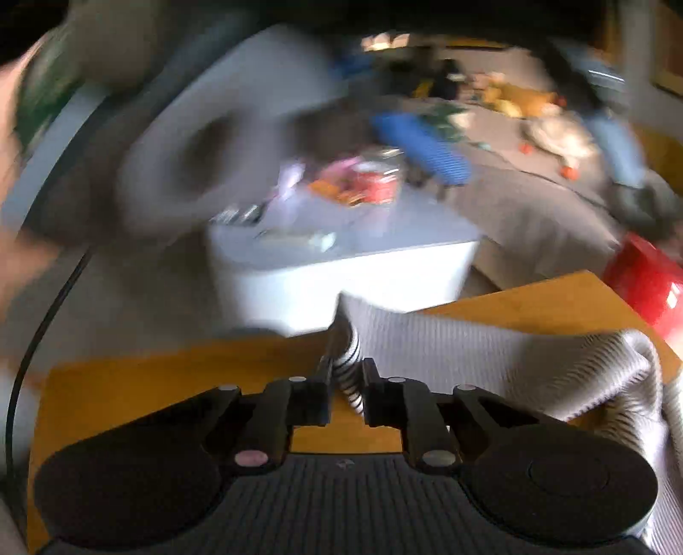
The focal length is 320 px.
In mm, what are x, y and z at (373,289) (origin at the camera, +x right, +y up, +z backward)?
(52, 3, -608)

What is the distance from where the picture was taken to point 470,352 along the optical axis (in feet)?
0.576

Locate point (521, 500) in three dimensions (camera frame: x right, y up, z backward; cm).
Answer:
(3.2, -3.8, -4.2)

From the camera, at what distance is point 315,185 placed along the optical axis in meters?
0.778

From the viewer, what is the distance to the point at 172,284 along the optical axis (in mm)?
1187

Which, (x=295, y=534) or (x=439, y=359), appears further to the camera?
(x=439, y=359)

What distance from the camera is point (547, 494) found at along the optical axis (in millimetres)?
41

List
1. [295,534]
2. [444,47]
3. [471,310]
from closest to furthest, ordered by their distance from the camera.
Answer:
[295,534], [471,310], [444,47]

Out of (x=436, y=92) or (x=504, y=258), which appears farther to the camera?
(x=436, y=92)

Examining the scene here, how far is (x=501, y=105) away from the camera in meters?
1.566

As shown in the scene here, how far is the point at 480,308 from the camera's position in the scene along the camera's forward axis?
0.261 metres

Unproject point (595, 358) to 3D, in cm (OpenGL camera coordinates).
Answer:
(13.9, -3.8, -13.3)

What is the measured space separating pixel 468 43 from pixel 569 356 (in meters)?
2.687

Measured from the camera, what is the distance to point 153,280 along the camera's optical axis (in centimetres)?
118.8

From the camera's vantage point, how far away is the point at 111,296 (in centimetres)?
107.6

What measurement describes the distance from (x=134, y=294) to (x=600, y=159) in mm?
2184

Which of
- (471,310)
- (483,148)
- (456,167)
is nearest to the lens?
(456,167)

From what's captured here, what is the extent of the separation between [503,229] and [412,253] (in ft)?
2.190

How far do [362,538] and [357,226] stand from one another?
1.997 feet

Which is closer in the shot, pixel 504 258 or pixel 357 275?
pixel 357 275

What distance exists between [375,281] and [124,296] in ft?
3.588

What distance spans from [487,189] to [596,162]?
0.687 metres

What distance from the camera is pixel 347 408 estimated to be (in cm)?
17.1
